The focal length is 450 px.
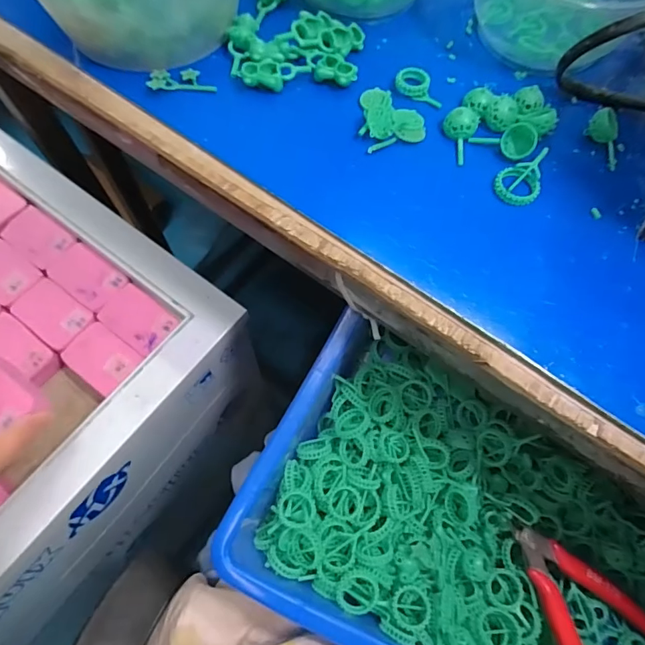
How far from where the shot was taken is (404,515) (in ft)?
1.01

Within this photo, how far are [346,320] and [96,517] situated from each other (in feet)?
0.95

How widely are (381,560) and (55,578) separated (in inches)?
11.67

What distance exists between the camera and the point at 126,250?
435mm

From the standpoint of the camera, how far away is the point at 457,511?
31.4 cm

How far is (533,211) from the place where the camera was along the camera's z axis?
0.859ft

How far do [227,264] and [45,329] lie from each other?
616 mm

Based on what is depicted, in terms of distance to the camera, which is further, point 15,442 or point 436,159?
point 15,442

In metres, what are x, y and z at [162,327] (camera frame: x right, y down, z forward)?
(-0.147, 0.005, 0.414)

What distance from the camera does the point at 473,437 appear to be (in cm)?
32.4

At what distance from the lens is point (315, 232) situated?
0.26 metres

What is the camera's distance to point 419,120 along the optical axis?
285mm

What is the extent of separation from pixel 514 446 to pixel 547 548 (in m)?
0.07

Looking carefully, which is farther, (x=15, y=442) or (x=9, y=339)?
(x=9, y=339)

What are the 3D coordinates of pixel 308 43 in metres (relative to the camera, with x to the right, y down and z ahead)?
(-0.009, -0.185, 0.298)

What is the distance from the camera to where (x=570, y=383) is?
222 mm

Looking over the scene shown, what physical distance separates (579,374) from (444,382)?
12.2 centimetres

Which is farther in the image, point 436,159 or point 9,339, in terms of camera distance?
point 9,339

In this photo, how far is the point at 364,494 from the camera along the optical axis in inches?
12.28

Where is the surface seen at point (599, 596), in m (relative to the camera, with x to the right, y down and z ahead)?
(0.185, 0.183, 0.301)

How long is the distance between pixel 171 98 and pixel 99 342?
0.743ft

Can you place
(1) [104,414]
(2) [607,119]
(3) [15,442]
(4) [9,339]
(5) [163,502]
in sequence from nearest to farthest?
(2) [607,119] < (3) [15,442] < (1) [104,414] < (4) [9,339] < (5) [163,502]

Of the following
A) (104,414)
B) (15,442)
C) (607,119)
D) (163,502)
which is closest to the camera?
(607,119)
